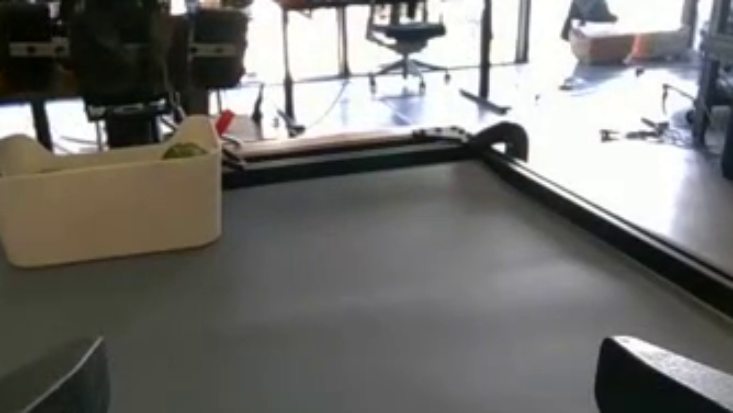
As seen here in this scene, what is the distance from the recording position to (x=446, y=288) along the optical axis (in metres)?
0.507

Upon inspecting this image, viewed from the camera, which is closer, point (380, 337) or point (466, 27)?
point (380, 337)

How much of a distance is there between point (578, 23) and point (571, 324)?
3.597 meters

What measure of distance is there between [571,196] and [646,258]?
111 mm

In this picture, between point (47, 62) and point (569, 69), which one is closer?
point (47, 62)

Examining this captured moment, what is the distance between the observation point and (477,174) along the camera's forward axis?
2.430ft

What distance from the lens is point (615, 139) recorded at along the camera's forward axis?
127.70 inches

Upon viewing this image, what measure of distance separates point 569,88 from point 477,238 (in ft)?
11.232

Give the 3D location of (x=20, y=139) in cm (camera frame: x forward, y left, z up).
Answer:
(59.0, 29.6, 5.7)

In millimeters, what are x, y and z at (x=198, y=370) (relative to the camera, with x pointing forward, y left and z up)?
(417, 102, -99)

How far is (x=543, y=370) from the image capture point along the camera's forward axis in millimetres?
411

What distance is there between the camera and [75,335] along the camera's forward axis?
460 mm

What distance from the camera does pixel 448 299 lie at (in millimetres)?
493

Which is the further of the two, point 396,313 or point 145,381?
point 396,313

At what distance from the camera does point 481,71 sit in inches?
137.33

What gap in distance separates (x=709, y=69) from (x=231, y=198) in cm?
273.7

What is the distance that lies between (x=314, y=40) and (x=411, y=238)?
2.923 metres

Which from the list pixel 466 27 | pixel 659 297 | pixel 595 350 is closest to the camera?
pixel 595 350

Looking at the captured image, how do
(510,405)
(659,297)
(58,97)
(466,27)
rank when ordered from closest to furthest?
(510,405) < (659,297) < (58,97) < (466,27)

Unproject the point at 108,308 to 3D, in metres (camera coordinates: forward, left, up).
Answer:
(0.495, 0.186, -0.073)

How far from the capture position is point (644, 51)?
12.398 ft

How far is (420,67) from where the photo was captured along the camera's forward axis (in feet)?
11.593

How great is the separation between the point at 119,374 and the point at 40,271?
0.610 feet
